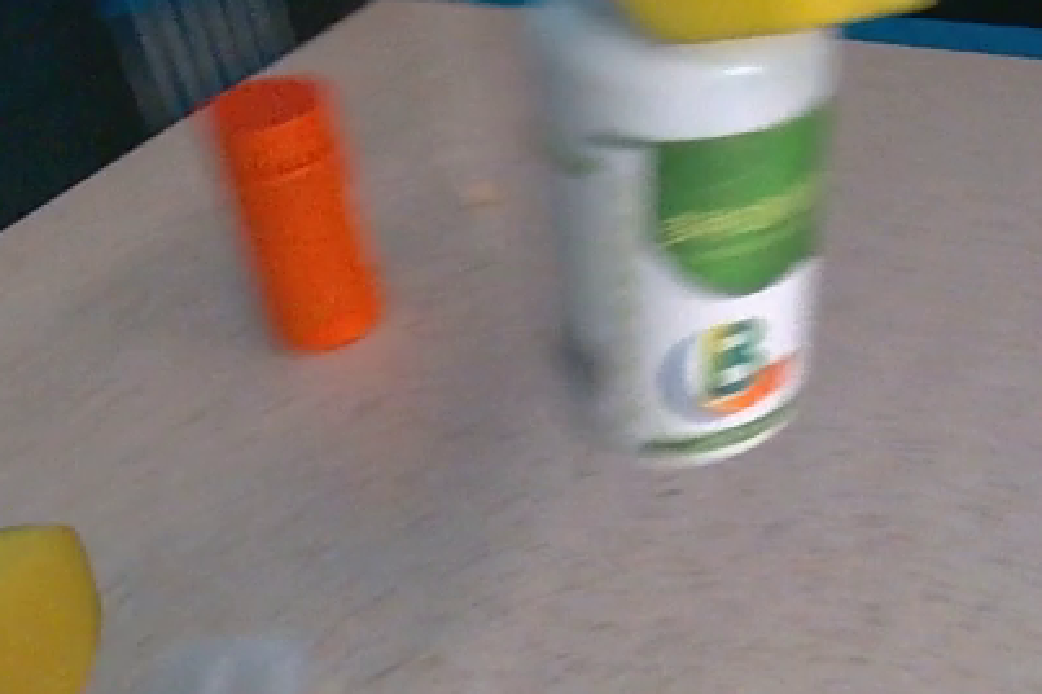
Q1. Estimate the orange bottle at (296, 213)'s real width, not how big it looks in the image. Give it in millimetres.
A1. Best guess: 47 mm.

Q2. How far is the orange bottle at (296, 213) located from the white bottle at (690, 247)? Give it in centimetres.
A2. Around 27 cm.

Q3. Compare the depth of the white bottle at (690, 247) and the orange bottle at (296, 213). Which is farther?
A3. The orange bottle.

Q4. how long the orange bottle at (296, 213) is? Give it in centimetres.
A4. About 12 cm, I think.

